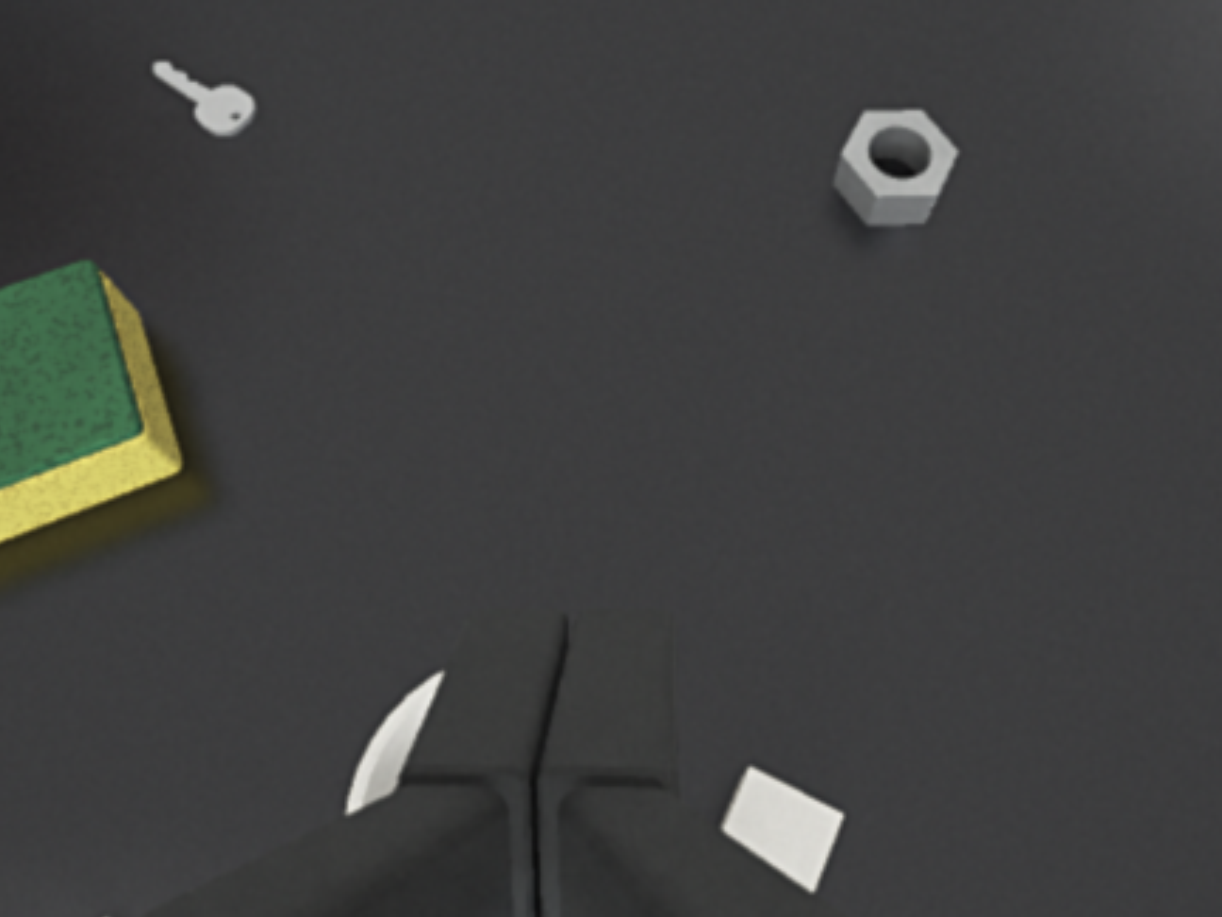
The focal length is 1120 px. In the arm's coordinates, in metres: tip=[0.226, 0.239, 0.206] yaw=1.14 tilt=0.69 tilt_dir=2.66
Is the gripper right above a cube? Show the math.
Cube: pixel (782, 825)
Going straight down, the gripper lands at: (617, 825)
Error right in the image ≈ 0.046 m
Error up in the image ≈ 0.000 m
Image right, in the arm's axes = (cos(yaw), sin(yaw)) = (cos(1.14), sin(1.14)) = (0.418, 0.909)
Image up, in the arm's axes = (-sin(yaw), cos(yaw)) = (-0.909, 0.418)
Move = error right × image right + error up × image up = 0.046 × (0.418, 0.909) + 0.000 × (-0.909, 0.418) = (0.019, 0.042) m
Target = tip + move = (0.226, 0.239) + (0.019, 0.042) = (0.245, 0.281) m
Distance to move = √(0.019² + 0.042²) = 0.046 m
Lined up (within 0.02 m)? 0.046 ≥ 0.02, so no
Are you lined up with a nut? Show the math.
Nut: pixel (900, 145)
Going straight down, the gripper lands at: (617, 825)
Error right in the image ≈ 0.101 m
Error up in the image ≈ 0.248 m
Image right, in the arm's axes = (cos(yaw), sin(yaw)) = (cos(1.14), sin(1.14)) = (0.418, 0.909)
Image up, in the arm's axes = (-sin(yaw), cos(yaw)) = (-0.909, 0.418)
Move = error right × image right + error up × image up = 0.101 × (0.418, 0.909) + 0.248 × (-0.909, 0.418) = (-0.183, 0.195) m
Target = tip + move = (0.226, 0.239) + (-0.183, 0.195) = (0.043, 0.434) m
Distance to move = √((-0.183)² + 0.195²) = 0.267 m
Lined up (within 0.02 m)? 0.267 ≥ 0.02, so no
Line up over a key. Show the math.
Key: pixel (213, 103)
Going straight down, the gripper lands at: (617, 825)
Error right in the image ≈ -0.171 m
Error up in the image ≈ 0.262 m
Image right, in the arm's axes = (cos(yaw), sin(yaw)) = (cos(1.14), sin(1.14)) = (0.418, 0.909)
Image up, in the arm's axes = (-sin(yaw), cos(yaw)) = (-0.909, 0.418)
Move = error right × image right + error up × image up = -0.171 × (0.418, 0.909) + 0.262 × (-0.909, 0.418) = (-0.310, -0.046) m
Target = tip + move = (0.226, 0.239) + (-0.310, -0.046) = (-0.084, 0.193) m
Distance to move = √((-0.310)² + (-0.046)²) = 0.313 m
Lined up before moving (within 0.02 m)? 0.313 ≥ 0.02, so no
